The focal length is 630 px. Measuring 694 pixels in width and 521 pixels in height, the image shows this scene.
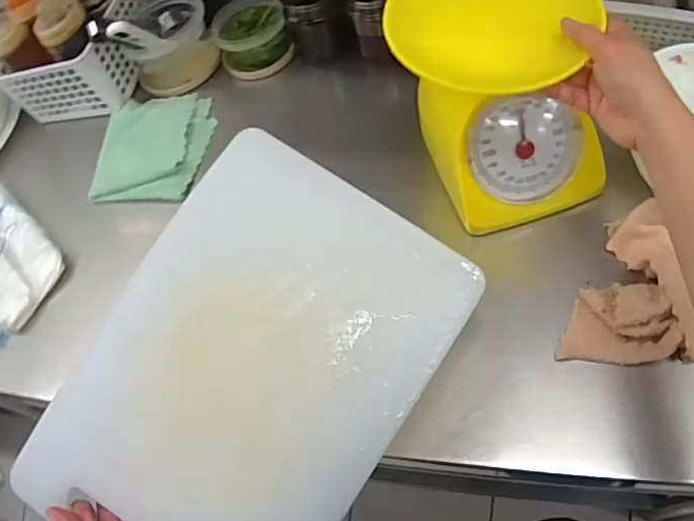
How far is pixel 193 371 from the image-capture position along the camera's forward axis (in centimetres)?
40.6

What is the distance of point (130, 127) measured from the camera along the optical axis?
684mm

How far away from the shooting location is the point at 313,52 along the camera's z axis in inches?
27.19

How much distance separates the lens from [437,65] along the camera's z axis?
43.9 cm

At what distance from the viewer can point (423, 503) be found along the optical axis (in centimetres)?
123.5

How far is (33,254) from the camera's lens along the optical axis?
0.630 m

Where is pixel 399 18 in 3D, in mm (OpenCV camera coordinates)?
(37, -185, 452)

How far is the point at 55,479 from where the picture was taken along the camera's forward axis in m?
0.382

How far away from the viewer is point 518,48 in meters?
0.426

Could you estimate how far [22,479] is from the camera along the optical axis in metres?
0.380
